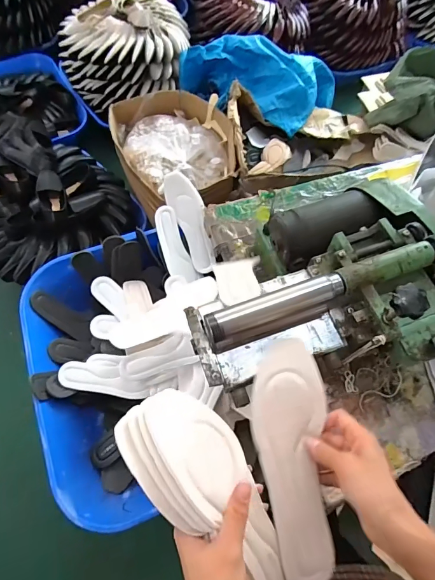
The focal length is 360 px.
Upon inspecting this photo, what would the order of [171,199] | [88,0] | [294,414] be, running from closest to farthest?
[294,414], [171,199], [88,0]

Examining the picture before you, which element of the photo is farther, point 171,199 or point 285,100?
point 285,100

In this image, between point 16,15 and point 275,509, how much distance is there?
2069 millimetres

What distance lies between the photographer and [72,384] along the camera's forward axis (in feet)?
2.515

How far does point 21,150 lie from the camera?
1285 millimetres

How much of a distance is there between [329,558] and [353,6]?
199.3 centimetres

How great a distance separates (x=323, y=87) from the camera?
5.056 ft

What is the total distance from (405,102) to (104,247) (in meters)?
1.026

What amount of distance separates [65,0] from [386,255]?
1.894 m

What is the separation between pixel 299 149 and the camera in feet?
4.538

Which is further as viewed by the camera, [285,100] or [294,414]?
[285,100]

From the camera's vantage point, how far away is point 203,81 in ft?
4.472

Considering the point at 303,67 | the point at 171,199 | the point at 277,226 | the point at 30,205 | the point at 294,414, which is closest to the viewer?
the point at 294,414

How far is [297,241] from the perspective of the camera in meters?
0.582

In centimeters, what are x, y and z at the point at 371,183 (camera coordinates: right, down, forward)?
(25.4, -17.5, 59.7)

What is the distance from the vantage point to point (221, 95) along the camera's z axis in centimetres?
135.1

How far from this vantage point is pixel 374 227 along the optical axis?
521 millimetres

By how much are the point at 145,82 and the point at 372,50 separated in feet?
3.703

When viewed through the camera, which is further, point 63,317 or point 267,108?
point 267,108

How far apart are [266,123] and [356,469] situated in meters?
1.244

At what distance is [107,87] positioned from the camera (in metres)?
1.479

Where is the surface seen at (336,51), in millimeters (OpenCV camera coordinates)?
(595, -1198, 1817)

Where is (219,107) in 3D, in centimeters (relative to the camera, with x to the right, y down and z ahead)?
(0.6, -66.3, 131.8)
